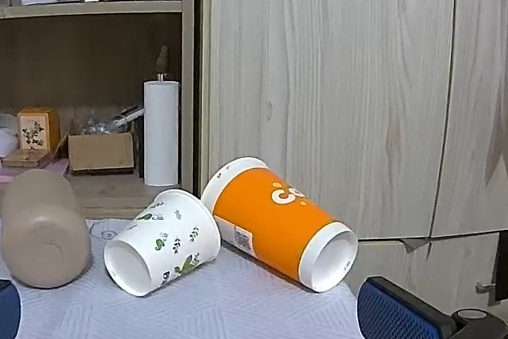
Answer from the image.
If the robot was trying to centre the taupe cup at pixel 46,241, did its aim overshoot to the left?
No
Suppose the taupe cup at pixel 46,241 and the orange cup at pixel 264,218 trade spots. Would the taupe cup at pixel 46,241 then be the one farther right in the image?
Yes
In an unmirrored copy of the camera image, which side of the orange cup at pixel 264,218 would the wardrobe at pixel 359,59 appear on: right or left?
Right
With equal real widths, which would appear narrower in the image: the wardrobe at pixel 359,59 or the taupe cup at pixel 46,241?
The wardrobe
If a torch held at the camera lights two identical objects, which ends up lit more weakly, the taupe cup at pixel 46,241 or the wardrobe at pixel 359,59?
The wardrobe
